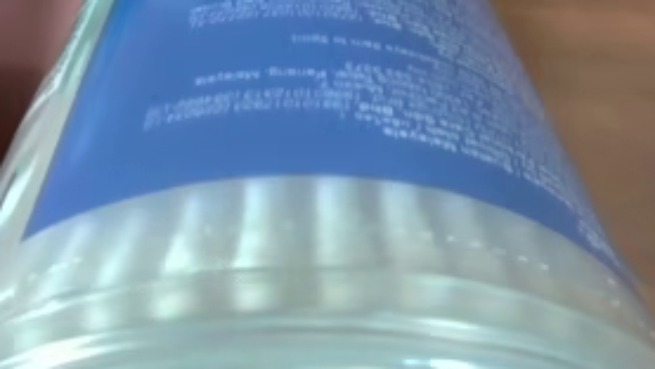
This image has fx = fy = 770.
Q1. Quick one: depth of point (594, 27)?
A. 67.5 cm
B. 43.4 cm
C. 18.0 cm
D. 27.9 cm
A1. D

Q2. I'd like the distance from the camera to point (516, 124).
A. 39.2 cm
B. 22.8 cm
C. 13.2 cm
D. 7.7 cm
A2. D

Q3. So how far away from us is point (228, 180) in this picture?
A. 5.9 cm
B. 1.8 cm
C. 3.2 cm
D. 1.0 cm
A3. A

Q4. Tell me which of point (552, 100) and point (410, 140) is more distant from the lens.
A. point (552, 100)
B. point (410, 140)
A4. A

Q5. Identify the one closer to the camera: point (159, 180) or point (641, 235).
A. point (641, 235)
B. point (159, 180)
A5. B

